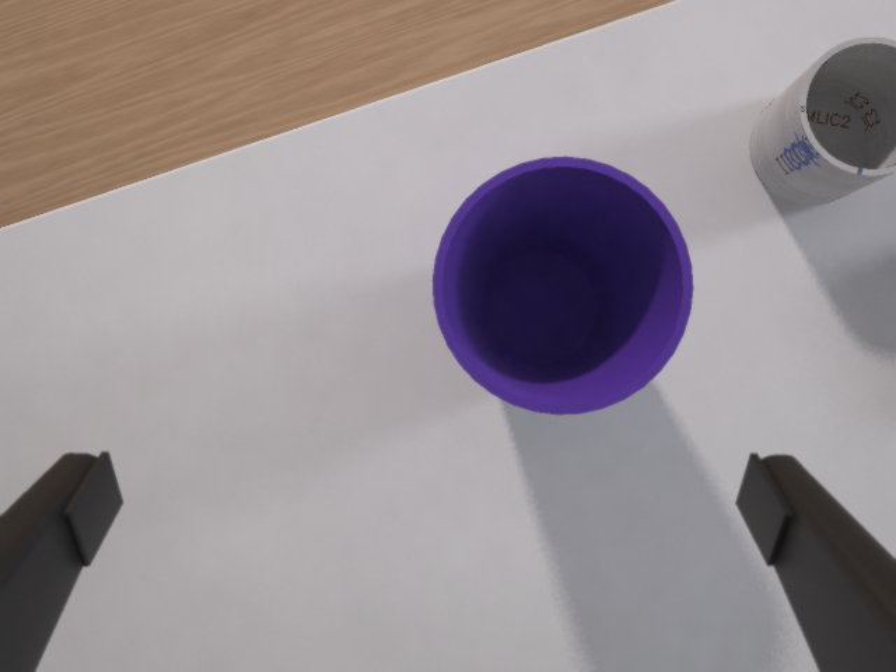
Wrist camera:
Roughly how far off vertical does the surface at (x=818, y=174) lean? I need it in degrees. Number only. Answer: 0
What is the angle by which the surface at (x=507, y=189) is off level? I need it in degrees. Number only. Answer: 82
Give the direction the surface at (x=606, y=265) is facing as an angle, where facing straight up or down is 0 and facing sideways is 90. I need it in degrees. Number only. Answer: 83
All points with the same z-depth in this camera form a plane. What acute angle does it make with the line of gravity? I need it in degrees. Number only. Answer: 86
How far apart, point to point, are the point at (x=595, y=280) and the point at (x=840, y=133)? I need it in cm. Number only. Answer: 12.0
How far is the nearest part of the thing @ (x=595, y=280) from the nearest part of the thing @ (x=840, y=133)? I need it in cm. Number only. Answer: 7.4
